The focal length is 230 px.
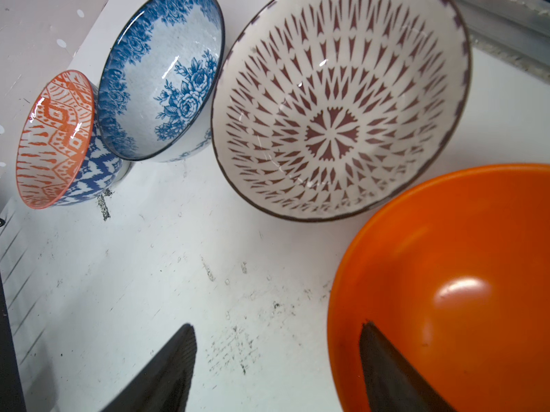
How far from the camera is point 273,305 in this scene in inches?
6.23

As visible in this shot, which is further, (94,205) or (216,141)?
(94,205)

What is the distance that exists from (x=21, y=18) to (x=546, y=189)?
542 mm

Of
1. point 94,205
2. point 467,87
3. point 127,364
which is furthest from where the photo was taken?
point 94,205

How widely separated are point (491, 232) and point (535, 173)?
0.029 meters

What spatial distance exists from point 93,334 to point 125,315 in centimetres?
4.7

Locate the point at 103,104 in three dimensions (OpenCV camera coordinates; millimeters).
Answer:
(-132, -74, 180)

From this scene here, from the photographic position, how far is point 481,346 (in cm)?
10.4

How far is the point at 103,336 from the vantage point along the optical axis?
0.223 metres

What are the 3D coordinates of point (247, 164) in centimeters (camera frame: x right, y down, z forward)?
(-1.5, -2.2, 13.0)

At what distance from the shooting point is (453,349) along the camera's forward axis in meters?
0.108

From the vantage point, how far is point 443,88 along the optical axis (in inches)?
3.59

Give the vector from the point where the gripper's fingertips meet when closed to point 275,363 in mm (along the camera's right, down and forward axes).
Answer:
(0, 47, 57)

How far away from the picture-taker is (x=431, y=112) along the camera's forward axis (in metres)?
0.097

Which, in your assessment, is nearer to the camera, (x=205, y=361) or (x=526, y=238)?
(x=526, y=238)

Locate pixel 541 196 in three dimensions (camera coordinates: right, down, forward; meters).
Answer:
(0.091, -0.003, 0.077)

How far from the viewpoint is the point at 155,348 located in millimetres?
195

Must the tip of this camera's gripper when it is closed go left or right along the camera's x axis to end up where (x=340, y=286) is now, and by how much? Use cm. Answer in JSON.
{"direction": "right", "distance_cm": 2.5}

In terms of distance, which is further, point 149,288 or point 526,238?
point 149,288

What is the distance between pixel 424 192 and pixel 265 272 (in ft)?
0.367

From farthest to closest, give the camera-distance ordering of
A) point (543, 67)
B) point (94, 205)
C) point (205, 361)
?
point (94, 205) → point (205, 361) → point (543, 67)

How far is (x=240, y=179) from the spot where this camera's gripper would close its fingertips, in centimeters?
6.8

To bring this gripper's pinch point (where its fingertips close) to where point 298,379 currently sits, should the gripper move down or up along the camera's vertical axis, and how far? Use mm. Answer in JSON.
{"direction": "down", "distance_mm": 52}

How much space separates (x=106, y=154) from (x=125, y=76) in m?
0.062

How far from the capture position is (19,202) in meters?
0.333

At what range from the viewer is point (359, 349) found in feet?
0.310

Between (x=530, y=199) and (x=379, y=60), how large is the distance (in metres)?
0.090
